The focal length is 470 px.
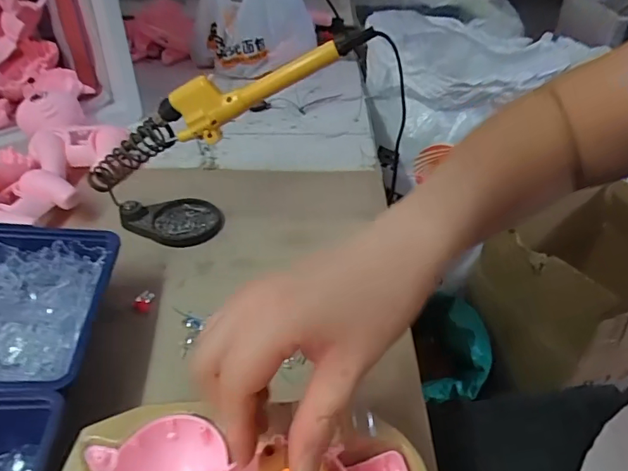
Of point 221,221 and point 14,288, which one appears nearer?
point 14,288

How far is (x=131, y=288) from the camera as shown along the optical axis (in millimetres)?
397

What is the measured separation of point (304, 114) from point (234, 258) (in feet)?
1.031

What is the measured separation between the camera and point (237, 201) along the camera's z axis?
49.9 cm

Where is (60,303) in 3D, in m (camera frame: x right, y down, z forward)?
(-0.180, 0.048, 0.337)

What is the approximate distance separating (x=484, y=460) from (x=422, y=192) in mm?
272

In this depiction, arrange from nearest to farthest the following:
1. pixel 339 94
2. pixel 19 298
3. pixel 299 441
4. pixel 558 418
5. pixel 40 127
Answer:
pixel 299 441 → pixel 19 298 → pixel 558 418 → pixel 40 127 → pixel 339 94

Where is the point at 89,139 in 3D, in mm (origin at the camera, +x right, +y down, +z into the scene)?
(-257, -110, 543)

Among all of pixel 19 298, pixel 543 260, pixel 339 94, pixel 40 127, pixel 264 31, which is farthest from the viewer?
pixel 264 31

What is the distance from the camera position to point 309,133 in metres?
0.620

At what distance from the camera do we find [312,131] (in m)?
0.620

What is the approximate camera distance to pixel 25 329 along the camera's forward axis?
0.328m

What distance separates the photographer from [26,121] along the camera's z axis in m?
0.570

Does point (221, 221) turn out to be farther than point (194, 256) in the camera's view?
Yes

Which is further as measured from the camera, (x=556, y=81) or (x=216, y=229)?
(x=216, y=229)

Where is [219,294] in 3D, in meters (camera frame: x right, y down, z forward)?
(-0.078, 0.049, 0.393)

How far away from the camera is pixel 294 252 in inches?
17.62

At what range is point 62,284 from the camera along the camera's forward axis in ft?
1.133

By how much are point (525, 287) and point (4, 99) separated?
31.76 inches

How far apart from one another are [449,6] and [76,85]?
1562mm

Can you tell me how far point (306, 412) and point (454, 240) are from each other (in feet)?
0.350

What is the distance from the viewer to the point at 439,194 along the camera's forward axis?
262mm

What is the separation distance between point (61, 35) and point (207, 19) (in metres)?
0.231
